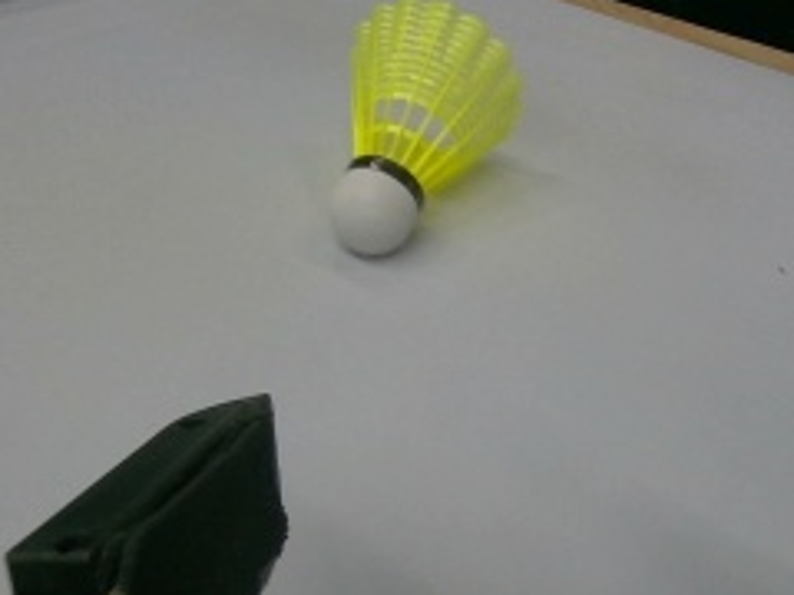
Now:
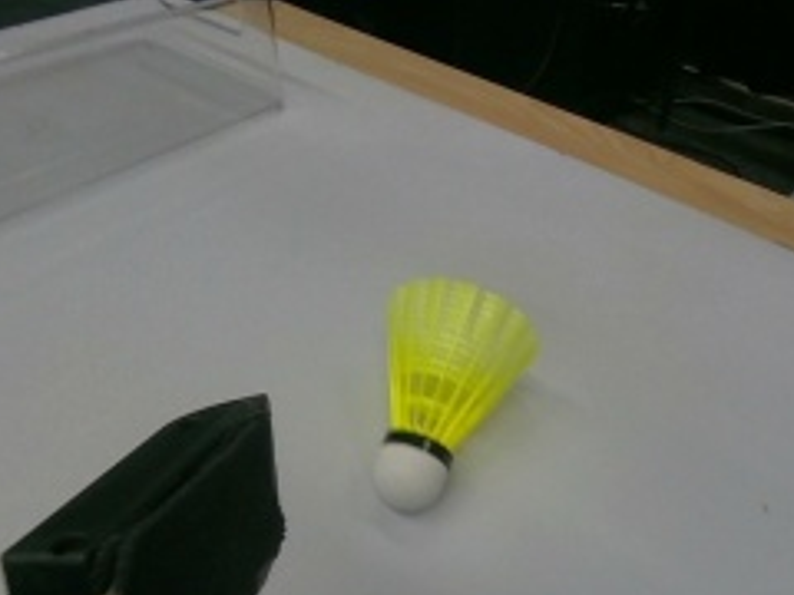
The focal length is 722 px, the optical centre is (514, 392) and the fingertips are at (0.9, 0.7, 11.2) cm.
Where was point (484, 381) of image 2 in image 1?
[459, 113]
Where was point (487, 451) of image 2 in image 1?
[460, 212]
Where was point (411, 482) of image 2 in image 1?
[375, 211]
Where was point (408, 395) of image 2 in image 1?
[372, 123]
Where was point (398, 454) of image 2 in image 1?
[362, 178]
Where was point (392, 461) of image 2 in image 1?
[354, 185]
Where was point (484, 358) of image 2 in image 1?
[458, 85]
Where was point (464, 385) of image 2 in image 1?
[436, 112]
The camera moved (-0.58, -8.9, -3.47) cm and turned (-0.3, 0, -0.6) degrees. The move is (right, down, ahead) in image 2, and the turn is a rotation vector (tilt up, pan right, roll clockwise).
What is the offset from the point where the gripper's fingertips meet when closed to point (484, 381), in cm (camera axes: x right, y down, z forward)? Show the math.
Match in image 1: (459, 113)
Lens distortion: small
Corrected for the turn = (459, 113) rotated by (0.3, 0, 0.6) degrees = (462, 108)
Shift in y = 108 - 381 = -273 px
Pixels from centre = 108 - 392 = -284 px
Depth = (focal length * move down - pixels from centre * move ahead) / shift = (722 * (-8.9) - (-284) * (-3.47)) / (-273) = (-6425.8 - 985.48) / (-273) = -7411.28 / (-273) = 27.1 cm
Right of the camera = (x - centre x) * depth / focal length = (484 - 514) * 27.1 / 722 = -1.1 cm
Down from the camera = (y - centre y) * depth / focal length = (381 - 392) * 27.1 / 722 = -0.4 cm
From the fingertips = (right, down, depth) - fingertips = (-1.1, -0.4, 27.1) - (0.9, 0.7, 11.2) = (-2.0, -1.1, 15.9) cm
Between the fingers? no
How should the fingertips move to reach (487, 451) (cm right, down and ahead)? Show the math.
Match in image 1: (460, 212)
Lens distortion: small
Corrected for the turn = (460, 212) rotated by (0.3, 0, 0.6) degrees = (462, 207)
Shift in y = 207 - 451 = -244 px
Pixels from centre = 207 - 392 = -185 px
Depth = (focal length * move down - pixels from centre * move ahead) / shift = (722 * (-8.9) - (-185) * (-3.47)) / (-244) = (-6425.8 - 641.95) / (-244) = -7067.75 / (-244) = 29.0 cm
Right of the camera = (x - centre x) * depth / focal length = (487 - 514) * 29.0 / 722 = -1.1 cm
Down from the camera = (y - centre y) * depth / focal length = (451 - 392) * 29.0 / 722 = 2.4 cm
From the fingertips = (right, down, depth) - fingertips = (-1.1, 2.4, 29.0) - (0.9, 0.7, 11.2) = (-2.0, 1.7, 17.8) cm
Between the fingers? no
